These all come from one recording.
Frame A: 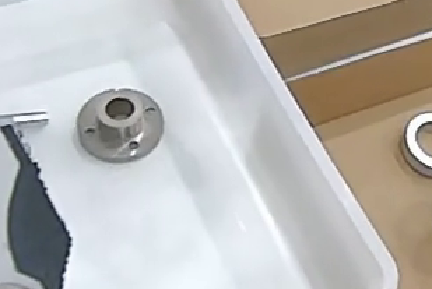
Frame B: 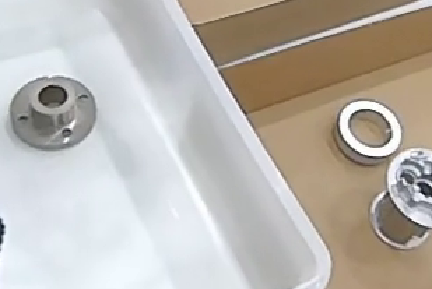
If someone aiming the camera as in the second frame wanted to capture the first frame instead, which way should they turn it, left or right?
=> left
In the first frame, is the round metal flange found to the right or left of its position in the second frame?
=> right
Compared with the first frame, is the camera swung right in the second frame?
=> yes
